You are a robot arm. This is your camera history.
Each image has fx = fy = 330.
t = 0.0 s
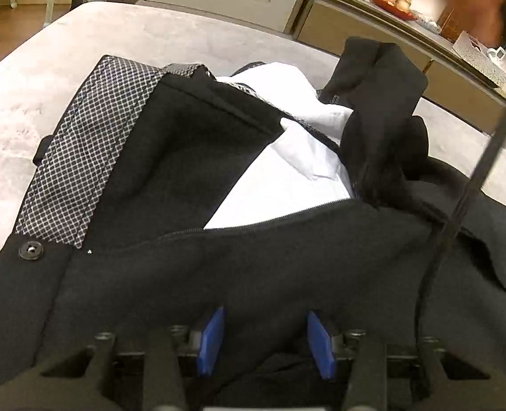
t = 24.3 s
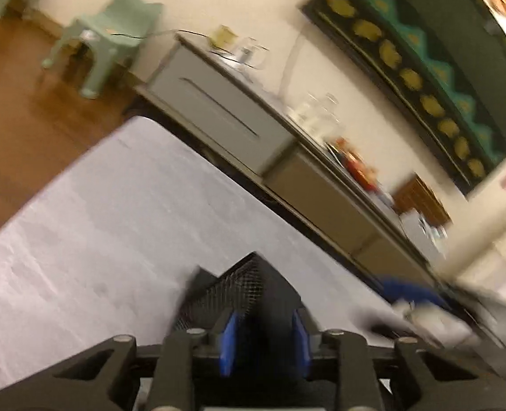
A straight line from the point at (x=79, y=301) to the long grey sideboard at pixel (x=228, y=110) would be 1171 millimeters long.
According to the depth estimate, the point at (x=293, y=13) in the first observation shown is 1165 millimeters from the camera.
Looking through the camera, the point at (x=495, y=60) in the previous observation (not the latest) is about 1104 millimeters away.
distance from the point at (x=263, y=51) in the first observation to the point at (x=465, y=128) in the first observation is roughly 376 millimeters
